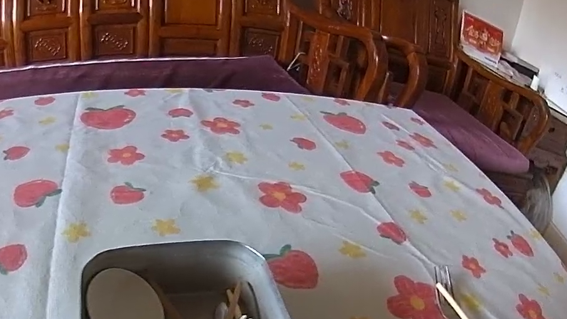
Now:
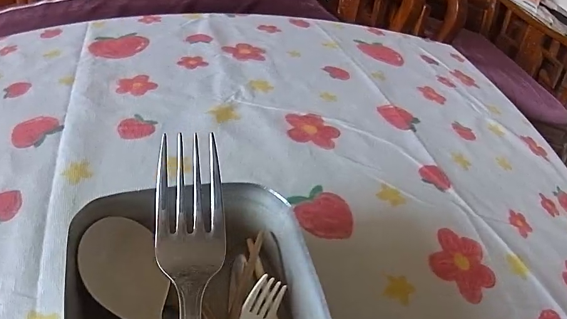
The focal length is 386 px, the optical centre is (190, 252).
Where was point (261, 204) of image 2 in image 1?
[239, 259]
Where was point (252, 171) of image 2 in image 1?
[230, 233]
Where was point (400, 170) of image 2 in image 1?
[360, 228]
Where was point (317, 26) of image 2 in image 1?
[287, 99]
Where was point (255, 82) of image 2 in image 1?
[231, 154]
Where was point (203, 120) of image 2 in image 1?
[186, 188]
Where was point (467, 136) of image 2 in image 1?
[424, 193]
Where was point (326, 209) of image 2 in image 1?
[295, 264]
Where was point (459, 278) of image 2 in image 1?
[415, 316]
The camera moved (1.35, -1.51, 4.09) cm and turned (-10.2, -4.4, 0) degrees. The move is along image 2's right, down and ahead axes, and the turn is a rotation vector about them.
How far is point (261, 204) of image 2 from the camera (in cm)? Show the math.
In image 1: (239, 259)
Lens distortion: small
Corrected for the turn = (239, 259) rotated by (10.2, 4.4, 0) degrees = (270, 189)
Parallax in y = 189 − 204 = -15 px
Pixels from centre = 189 − 252 = -63 px
Depth = (focal length × move down − pixels from centre × move ahead) / parallax = (386 × (-1.51) − (-63) × 4.09) / (-15) = (-582.86 − (-257.67)) / (-15) = -325.19 / (-15) = 21.7 cm
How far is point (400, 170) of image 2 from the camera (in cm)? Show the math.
In image 1: (360, 228)
Lens distortion: too large to triangulate
Depth ≈ 31.0 cm
